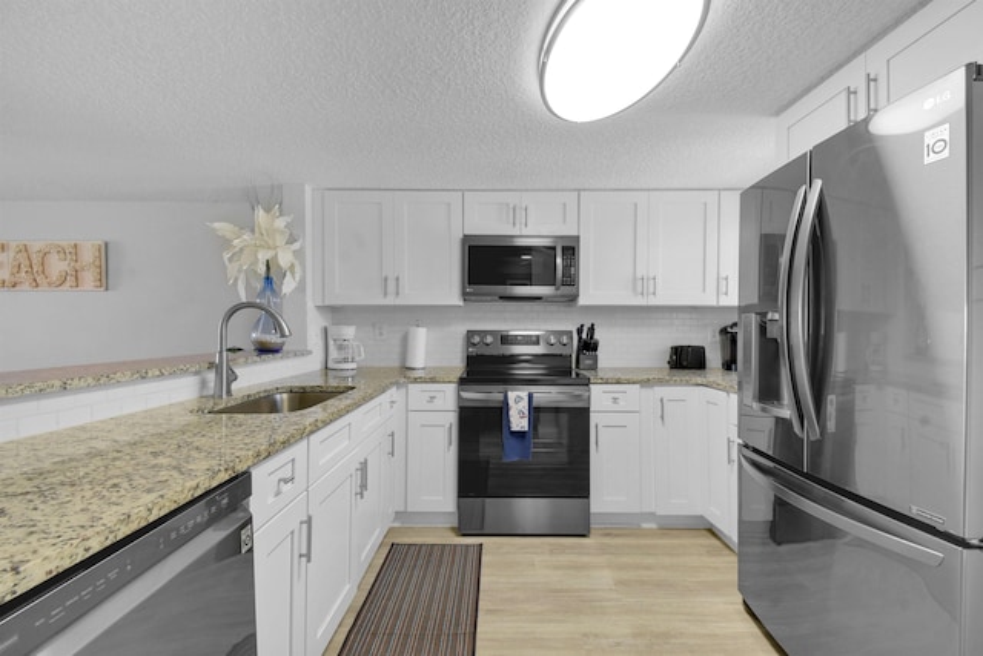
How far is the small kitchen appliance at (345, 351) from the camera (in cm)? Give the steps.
Opposite edges: (344, 325), (344, 371)
True size ≈ 28.9 cm
Size in pixels = 371 - 325 = 46 px
Focal length ≈ 520 px
Distance from the camera = focal length · true size / size in pixels = 520 · 28.9 / 46 = 326.7 cm
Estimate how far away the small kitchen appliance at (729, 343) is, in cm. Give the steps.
Opposite edges: (730, 322), (729, 371)
True size ≈ 33.1 cm
Size in pixels = √((730 - 729)² + (371 - 322)²) = 49 px
Distance from the camera = focal length · true size / size in pixels = 520 · 33.1 / 49 = 351.3 cm
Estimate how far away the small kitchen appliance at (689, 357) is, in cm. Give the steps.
Opposite edges: (668, 357), (706, 357)
True size ≈ 26.1 cm
Size in pixels = 706 - 668 = 38 px
Distance from the camera = focal length · true size / size in pixels = 520 · 26.1 / 38 = 357.2 cm
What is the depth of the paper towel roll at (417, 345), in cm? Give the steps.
Opposite edges: (417, 326), (415, 369)
True size ≈ 29.9 cm
Size in pixels = √((417 - 415)² + (369 - 326)²) = 43 px
Distance from the camera = focal length · true size / size in pixels = 520 · 29.9 / 43 = 361.6 cm
